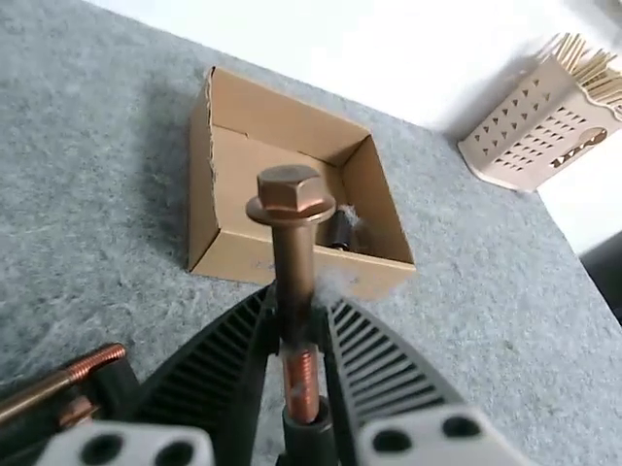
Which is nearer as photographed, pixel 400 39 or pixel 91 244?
pixel 91 244

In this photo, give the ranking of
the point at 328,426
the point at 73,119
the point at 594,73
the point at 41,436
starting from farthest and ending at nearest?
the point at 594,73, the point at 73,119, the point at 41,436, the point at 328,426

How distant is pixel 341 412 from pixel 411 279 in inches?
12.53

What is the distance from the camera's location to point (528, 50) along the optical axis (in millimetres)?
539

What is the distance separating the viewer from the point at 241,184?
34.6cm

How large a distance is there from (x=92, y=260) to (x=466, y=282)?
0.340 metres

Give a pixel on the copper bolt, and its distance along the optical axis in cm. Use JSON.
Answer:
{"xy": [291, 243], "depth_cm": 10.9}

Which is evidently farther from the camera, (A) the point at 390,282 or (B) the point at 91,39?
(B) the point at 91,39

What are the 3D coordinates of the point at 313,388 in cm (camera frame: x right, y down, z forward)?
(0.0, 4.4, 12.4)

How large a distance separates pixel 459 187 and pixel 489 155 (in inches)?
3.01

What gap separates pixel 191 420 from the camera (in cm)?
8.4

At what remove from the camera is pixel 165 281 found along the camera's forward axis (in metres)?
0.263

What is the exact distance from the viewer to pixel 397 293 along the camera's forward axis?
37.1 centimetres

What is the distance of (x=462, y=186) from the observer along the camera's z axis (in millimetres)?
568

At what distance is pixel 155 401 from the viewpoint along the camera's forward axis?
87 millimetres

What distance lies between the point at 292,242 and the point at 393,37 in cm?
44.0

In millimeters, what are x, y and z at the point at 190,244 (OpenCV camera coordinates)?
(-78, 8, 284)

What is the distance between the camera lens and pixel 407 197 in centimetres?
47.7
